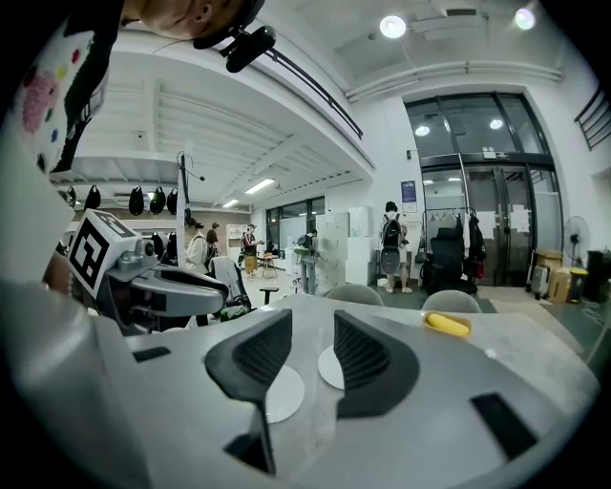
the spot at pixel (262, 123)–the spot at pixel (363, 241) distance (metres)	2.6
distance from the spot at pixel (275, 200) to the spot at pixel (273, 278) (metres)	2.8
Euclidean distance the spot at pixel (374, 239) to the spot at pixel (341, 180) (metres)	1.7
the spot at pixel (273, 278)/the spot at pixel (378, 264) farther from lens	spot at pixel (273, 278)
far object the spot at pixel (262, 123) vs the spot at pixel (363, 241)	spot at pixel (363, 241)
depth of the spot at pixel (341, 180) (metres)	3.5
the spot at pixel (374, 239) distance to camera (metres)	2.9
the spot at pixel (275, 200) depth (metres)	5.2
